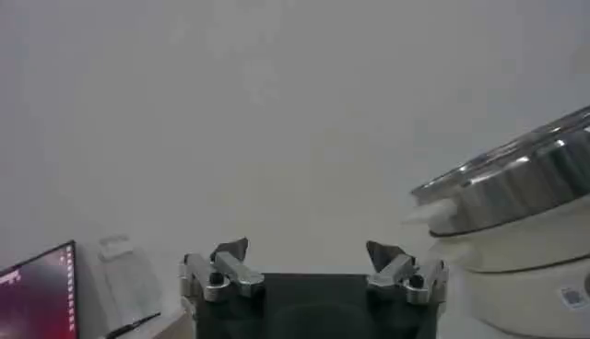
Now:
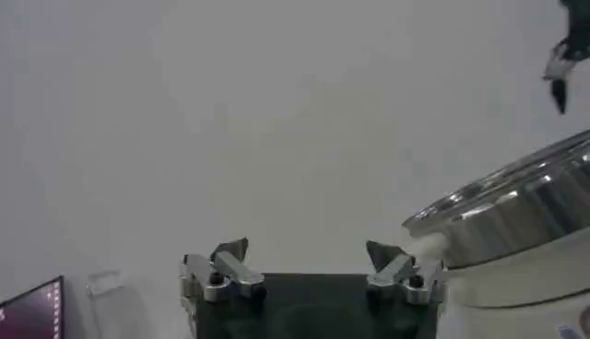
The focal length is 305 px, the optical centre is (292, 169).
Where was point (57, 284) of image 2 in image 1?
[69, 247]
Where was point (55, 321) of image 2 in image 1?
[69, 282]
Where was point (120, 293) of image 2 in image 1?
[130, 257]
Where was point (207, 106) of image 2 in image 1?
[215, 74]
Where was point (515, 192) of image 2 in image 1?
[526, 158]
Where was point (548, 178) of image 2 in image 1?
[561, 143]
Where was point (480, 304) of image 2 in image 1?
[484, 268]
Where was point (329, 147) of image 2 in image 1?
[337, 118]
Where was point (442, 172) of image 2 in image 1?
[450, 146]
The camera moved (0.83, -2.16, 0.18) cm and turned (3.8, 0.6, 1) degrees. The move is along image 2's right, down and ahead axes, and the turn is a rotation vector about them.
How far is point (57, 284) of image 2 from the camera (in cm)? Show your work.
In image 1: (69, 247)
Lens distortion: small
With the camera's turn undone = (69, 247) rotated by (-3.8, -0.6, -1) degrees = (61, 274)
Shift in y = 274 − 284 = -10 px
Pixels from centre = 274 − 169 = 105 px
Depth = (focal length × move down − pixels from centre × move ahead) ÷ shift = (305 × (-2.16) − 105 × 0.18) ÷ (-10) = (-658.8 − 18.9) ÷ (-10) = -677.7 ÷ (-10) = 67.8 cm
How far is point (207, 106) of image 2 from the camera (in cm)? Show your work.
In image 1: (215, 74)
Lens distortion: small
With the camera's turn undone = (215, 74) rotated by (-3.8, -0.6, -1) degrees = (212, 97)
Shift in y = 97 − 106 = -9 px, too small to triangulate
Depth by eye ≈ 71.3 cm
